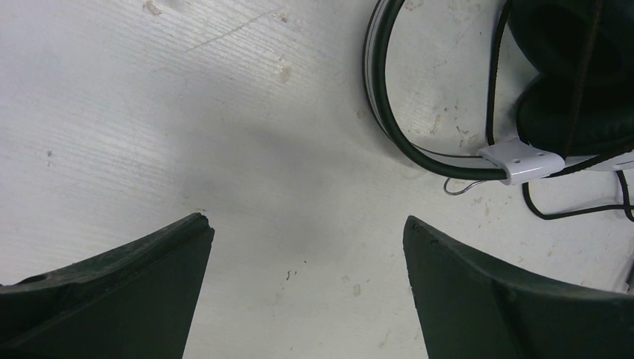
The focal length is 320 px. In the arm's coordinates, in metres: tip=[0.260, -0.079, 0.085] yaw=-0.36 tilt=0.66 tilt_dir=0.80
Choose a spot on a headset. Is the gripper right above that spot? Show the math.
Headset: pixel (573, 34)
Where the gripper would land: (274, 177)
Offset right in the picture ≈ 0.192 m
Offset up in the picture ≈ 0.095 m
Picture right, in the arm's axes = (cos(yaw), sin(yaw)) = (cos(-0.36), sin(-0.36)) = (0.936, -0.352)
Picture up, in the arm's axes = (-sin(yaw), cos(yaw)) = (0.352, 0.936)
Move = offset right · picture right + offset up · picture up = 0.192 · (0.936, -0.352) + 0.095 · (0.352, 0.936) = (0.213, 0.021) m
New position = tip + move = (0.260, -0.079) + (0.213, 0.021) = (0.473, -0.058) m
Length of the move = √(0.213² + 0.021²) = 0.214 m
Lined up (within 0.02 m)? 0.214 ≥ 0.02, so no
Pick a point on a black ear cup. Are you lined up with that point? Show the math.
Black ear cup: pixel (549, 22)
Where the gripper would land: (274, 177)
Offset right in the picture ≈ 0.178 m
Offset up in the picture ≈ 0.101 m
Picture right, in the arm's axes = (cos(yaw), sin(yaw)) = (cos(-0.36), sin(-0.36)) = (0.936, -0.352)
Picture up, in the arm's axes = (-sin(yaw), cos(yaw)) = (0.352, 0.936)
Move = offset right · picture right + offset up · picture up = 0.178 · (0.936, -0.352) + 0.101 · (0.352, 0.936) = (0.202, 0.032) m
New position = tip + move = (0.260, -0.079) + (0.202, 0.032) = (0.462, -0.047) m
Length of the move = √(0.202² + 0.032²) = 0.205 m
Lined up (within 0.02 m)? 0.205 ≥ 0.02, so no
